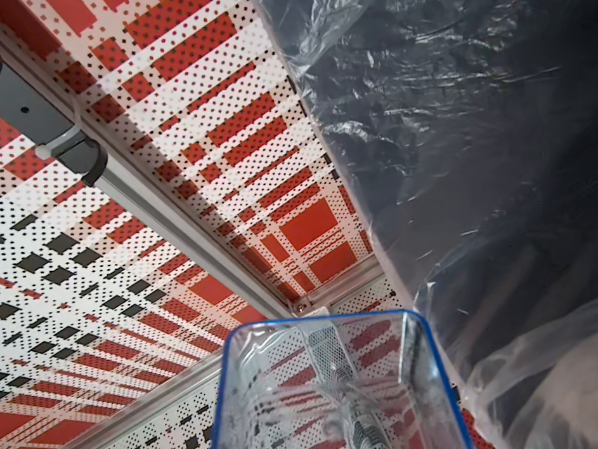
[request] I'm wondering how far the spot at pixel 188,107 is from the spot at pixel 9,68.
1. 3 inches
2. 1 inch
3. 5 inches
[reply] 3
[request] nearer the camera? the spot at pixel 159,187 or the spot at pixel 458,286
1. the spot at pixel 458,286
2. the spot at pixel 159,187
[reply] 1
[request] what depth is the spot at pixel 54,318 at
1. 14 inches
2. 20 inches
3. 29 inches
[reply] 2
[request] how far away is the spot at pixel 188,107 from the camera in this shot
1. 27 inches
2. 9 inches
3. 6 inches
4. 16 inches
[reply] 4
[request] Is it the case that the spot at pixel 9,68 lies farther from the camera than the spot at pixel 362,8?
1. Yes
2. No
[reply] 1
